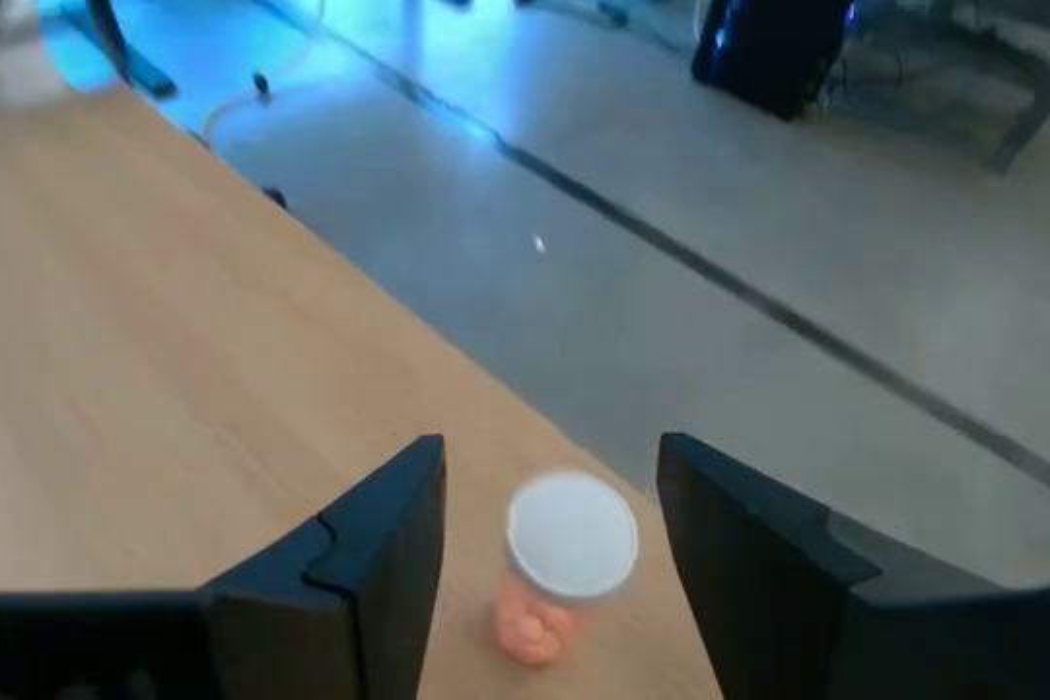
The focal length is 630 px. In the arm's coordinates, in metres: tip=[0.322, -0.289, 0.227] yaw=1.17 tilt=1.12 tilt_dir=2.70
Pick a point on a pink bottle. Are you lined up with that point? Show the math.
Pink bottle: at (570, 516)
Where the gripper would land if lowered vertically: (547, 516)
Gap right in the picture ≈ 0.005 m
Gap up in the picture ≈ 0.000 m
Picture right, in the arm's axes = (cos(yaw), sin(yaw)) = (cos(1.17), sin(1.17)) = (0.390, 0.921)
Picture up, in the arm's axes = (-sin(yaw), cos(yaw)) = (-0.921, 0.390)
Move = gap right * picture right + gap up * picture up = 0.005 * (0.390, 0.921) + 0.000 * (-0.921, 0.390) = (0.002, 0.005) m
Goal = tip + move = (0.322, -0.289) + (0.002, 0.005) = (0.324, -0.284) m
Length of the move = sqrt(0.002^2 + 0.005^2) = 0.005 m
Lined up (within 0.02 m)? 0.005 < 0.02, so yes
